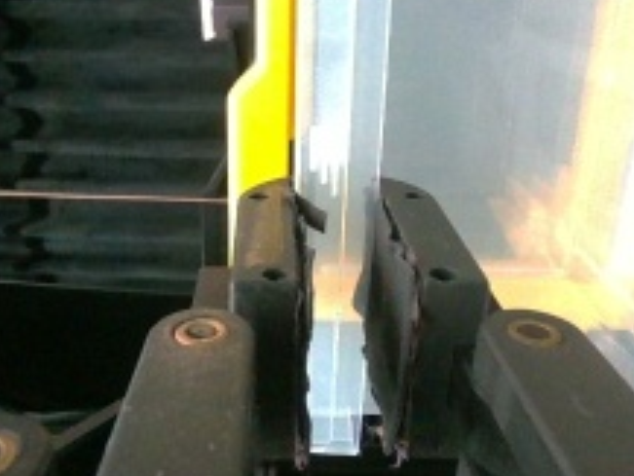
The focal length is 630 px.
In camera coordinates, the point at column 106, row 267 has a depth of 2.21 metres.
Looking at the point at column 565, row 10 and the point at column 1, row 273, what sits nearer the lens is the point at column 565, row 10.
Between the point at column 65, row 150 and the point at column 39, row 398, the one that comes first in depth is the point at column 39, row 398.
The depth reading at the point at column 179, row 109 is 2.04 metres.
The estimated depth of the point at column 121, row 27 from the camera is 1.96 metres.
